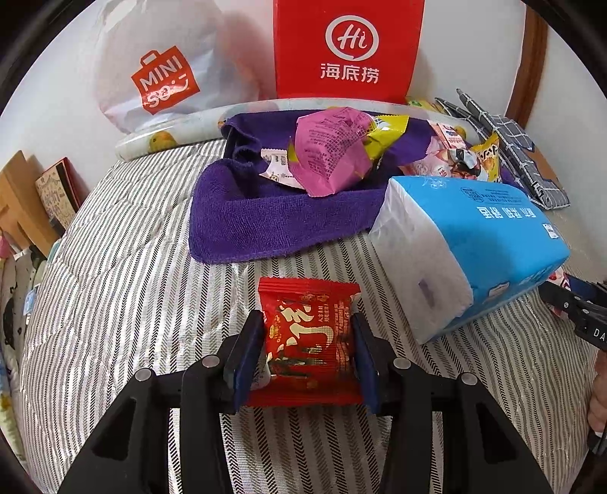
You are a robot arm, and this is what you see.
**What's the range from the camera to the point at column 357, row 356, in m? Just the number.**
0.091

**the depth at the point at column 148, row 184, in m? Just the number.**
0.218

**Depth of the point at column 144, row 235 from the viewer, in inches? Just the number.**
6.6

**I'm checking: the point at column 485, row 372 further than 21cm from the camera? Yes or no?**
no

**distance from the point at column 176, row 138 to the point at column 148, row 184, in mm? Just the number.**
90

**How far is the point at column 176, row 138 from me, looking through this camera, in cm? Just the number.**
25.8

